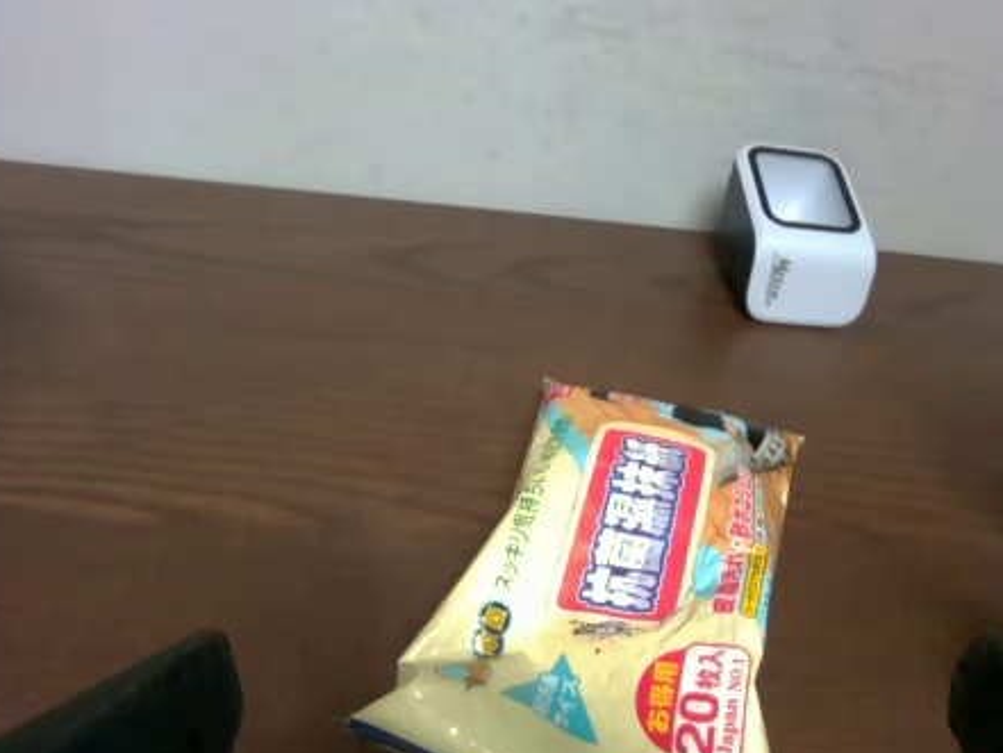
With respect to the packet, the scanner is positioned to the right in the frame.
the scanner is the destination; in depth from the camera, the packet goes farther
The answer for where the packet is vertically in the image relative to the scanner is down.
